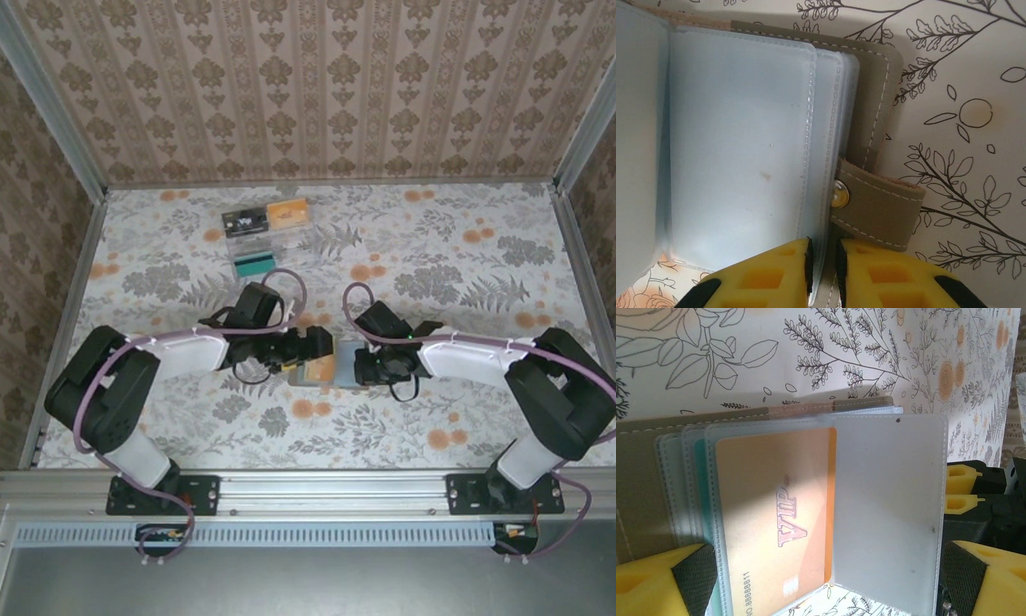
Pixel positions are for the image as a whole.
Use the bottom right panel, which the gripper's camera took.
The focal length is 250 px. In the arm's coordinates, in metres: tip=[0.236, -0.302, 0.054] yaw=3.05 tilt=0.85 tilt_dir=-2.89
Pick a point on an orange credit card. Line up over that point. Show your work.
Orange credit card: pixel (777, 514)
Spot straight below the gripper: (785, 532)
Offset right in the picture ≈ -0.003 m
Offset up in the picture ≈ 0.010 m
Picture right, in the arm's axes = (cos(yaw), sin(yaw)) = (cos(3.05), sin(3.05)) = (-0.996, 0.091)
Picture up, in the arm's axes = (-sin(yaw), cos(yaw)) = (-0.091, -0.996)
Move = offset right × picture right + offset up × picture up = -0.003 × (-0.996, 0.091) + 0.010 × (-0.091, -0.996) = (0.002, -0.010) m
New position = tip + move = (0.236, -0.302) + (0.002, -0.010) = (0.238, -0.312) m
Distance to move = √(0.002² + (-0.010)²) = 0.010 m
Lined up already (within 0.02 m)? 0.010 < 0.02, so yes
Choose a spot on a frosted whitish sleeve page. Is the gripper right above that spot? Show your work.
Frosted whitish sleeve page: pixel (888, 507)
Spot straight below the gripper: (785, 532)
Offset right in the picture ≈ 0.036 m
Offset up in the picture ≈ 0.009 m
Picture right, in the arm's axes = (cos(yaw), sin(yaw)) = (cos(3.05), sin(3.05)) = (-0.996, 0.091)
Picture up, in the arm's axes = (-sin(yaw), cos(yaw)) = (-0.091, -0.996)
Move = offset right × picture right + offset up × picture up = 0.036 × (-0.996, 0.091) + 0.009 × (-0.091, -0.996) = (-0.037, -0.006) m
New position = tip + move = (0.236, -0.302) + (-0.037, -0.006) = (0.199, -0.308) m
Distance to move = √((-0.037)² + (-0.006)²) = 0.037 m
Lined up (within 0.02 m)? 0.037 ≥ 0.02, so no
